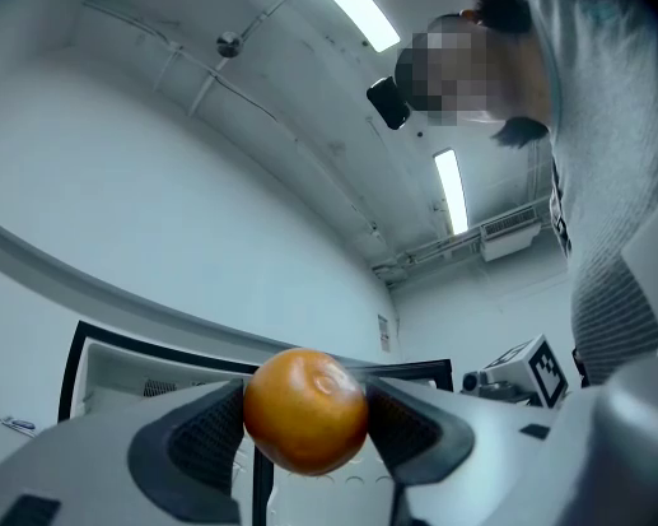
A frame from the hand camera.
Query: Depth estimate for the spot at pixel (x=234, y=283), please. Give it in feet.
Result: About 3.7 ft.
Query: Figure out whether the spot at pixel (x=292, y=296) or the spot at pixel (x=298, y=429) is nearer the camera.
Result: The spot at pixel (x=298, y=429).
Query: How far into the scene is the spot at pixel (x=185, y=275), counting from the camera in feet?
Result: About 2.9 ft.
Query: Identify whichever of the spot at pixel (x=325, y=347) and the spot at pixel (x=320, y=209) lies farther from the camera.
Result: The spot at pixel (x=320, y=209).
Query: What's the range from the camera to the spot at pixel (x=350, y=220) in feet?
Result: About 8.3 ft.
